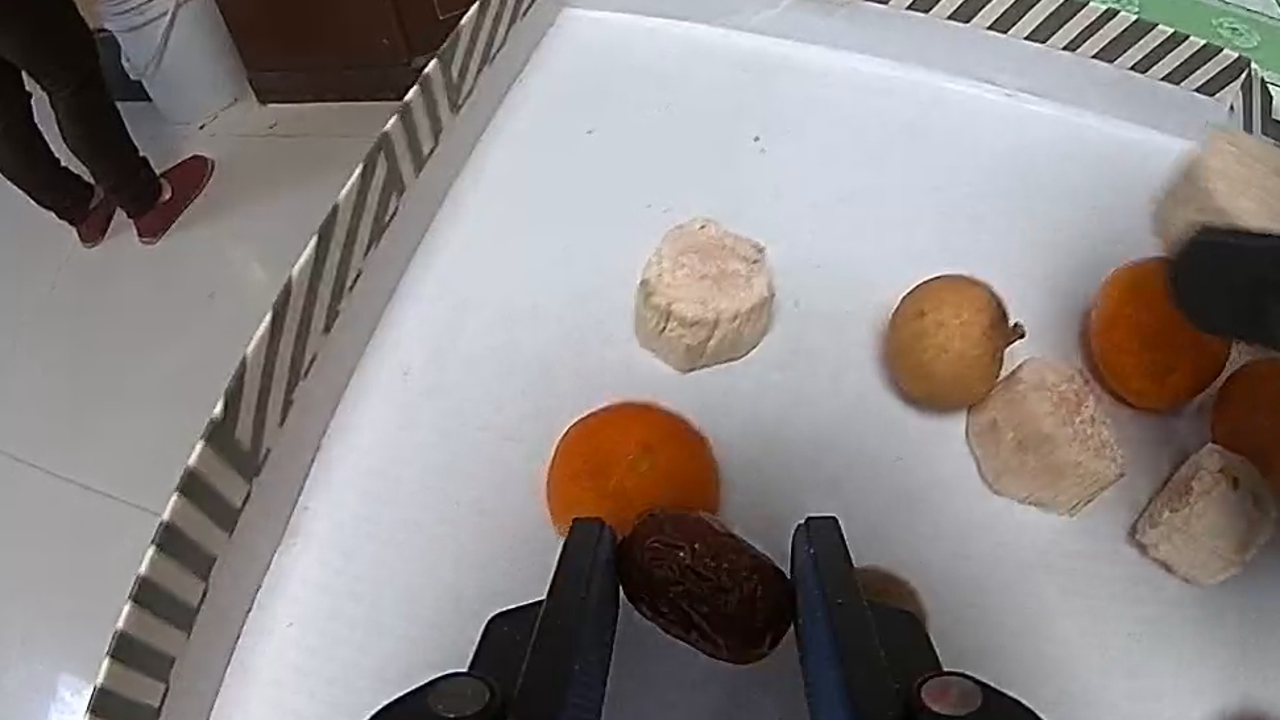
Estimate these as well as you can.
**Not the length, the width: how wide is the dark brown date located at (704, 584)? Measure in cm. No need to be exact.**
2 centimetres.

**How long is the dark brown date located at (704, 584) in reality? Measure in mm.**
28 millimetres.

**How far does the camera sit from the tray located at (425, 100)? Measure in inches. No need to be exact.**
7 inches.

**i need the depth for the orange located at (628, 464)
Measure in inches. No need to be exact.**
5 inches.

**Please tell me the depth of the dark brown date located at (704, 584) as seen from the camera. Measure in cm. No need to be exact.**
11 centimetres.

